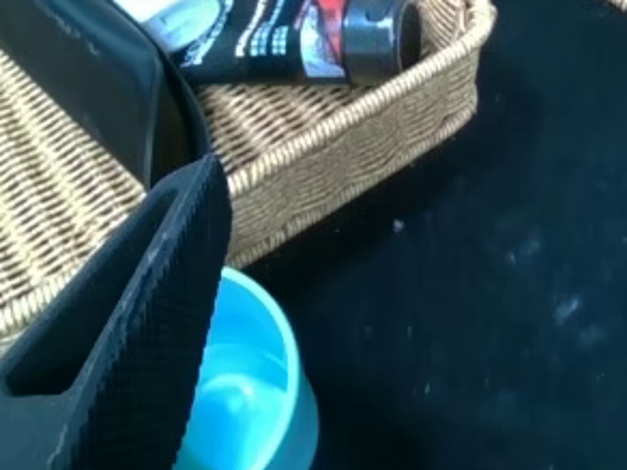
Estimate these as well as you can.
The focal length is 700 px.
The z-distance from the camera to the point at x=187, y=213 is 10.6 centimetres.
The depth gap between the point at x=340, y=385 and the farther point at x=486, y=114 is 5.0 centimetres.
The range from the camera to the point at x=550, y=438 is 28.4 centimetres.
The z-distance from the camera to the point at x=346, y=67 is 33.5 centimetres.
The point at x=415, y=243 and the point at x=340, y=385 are 7.5 centimetres apart.
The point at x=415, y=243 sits 33.1 centimetres from the camera.
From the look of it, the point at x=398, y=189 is 34.4 centimetres from the camera.
